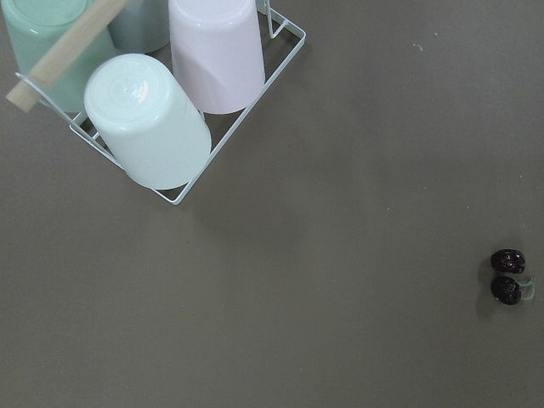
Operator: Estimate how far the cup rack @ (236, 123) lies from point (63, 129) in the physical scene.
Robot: approx. 6.9 inches
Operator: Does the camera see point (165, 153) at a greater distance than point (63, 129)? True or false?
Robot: false
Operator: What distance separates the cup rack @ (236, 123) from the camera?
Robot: approx. 15.9 inches
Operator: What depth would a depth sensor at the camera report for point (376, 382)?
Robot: approx. 14.8 inches
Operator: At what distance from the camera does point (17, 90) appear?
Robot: approx. 8.8 inches
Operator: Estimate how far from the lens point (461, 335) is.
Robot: approx. 15.2 inches
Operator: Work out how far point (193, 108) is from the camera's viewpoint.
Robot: approx. 11.3 inches
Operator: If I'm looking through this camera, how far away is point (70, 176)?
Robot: approx. 15.5 inches
